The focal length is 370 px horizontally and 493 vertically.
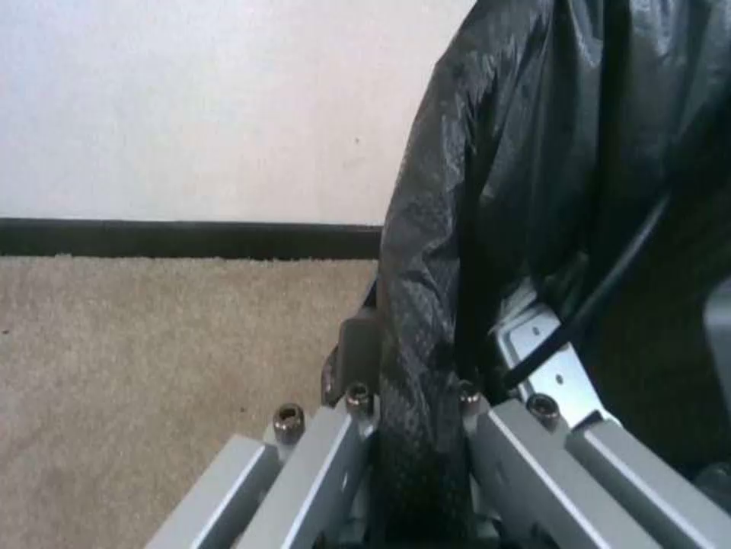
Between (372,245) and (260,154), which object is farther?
(372,245)

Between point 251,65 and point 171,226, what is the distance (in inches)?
9.38

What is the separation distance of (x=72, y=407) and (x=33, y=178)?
229 millimetres

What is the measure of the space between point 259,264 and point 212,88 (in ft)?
0.740

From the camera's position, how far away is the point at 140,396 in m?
0.468

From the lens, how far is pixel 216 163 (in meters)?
0.493

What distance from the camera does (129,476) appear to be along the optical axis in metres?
0.418

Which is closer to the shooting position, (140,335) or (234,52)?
(234,52)

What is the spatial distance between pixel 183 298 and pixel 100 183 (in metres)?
0.156

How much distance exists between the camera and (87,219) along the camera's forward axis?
1.736 ft

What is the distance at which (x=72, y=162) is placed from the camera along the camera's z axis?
46.8 centimetres

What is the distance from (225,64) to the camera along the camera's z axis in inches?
16.32

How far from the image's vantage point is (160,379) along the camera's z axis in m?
0.483

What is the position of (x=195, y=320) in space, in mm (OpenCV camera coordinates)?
(-242, 44, 533)

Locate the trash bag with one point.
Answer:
(426, 305)

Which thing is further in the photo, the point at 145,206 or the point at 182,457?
the point at 145,206

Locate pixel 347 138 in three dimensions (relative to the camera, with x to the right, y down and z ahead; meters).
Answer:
(-0.021, -0.140, 0.491)

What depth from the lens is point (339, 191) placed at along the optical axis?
0.545 metres
